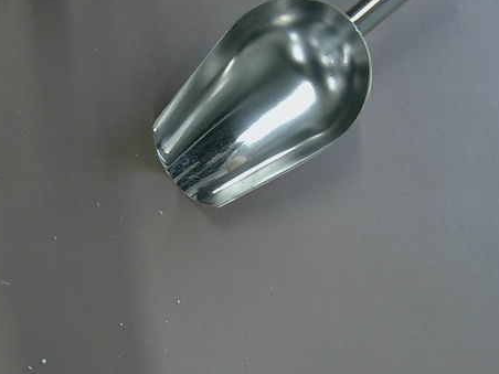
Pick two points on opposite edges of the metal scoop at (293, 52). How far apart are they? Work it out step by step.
Actual size ≈ 9.2 cm
Edges: (251, 10), (357, 116)
Apparent size = √((357 − 251)² + (116 − 10)²) = 150 px
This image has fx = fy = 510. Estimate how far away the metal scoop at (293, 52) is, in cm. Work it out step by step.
Depth = focal length × actual size ÷ apparent size = 510 × 9.2 ÷ 150 = 31.3 cm
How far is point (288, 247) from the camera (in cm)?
35.4
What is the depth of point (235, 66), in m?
0.325
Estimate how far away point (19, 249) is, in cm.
35.5
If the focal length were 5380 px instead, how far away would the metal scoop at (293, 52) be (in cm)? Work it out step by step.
Depth = focal length × actual size ÷ apparent size = 5380 × 9.2 ÷ 150 = 330.0 cm
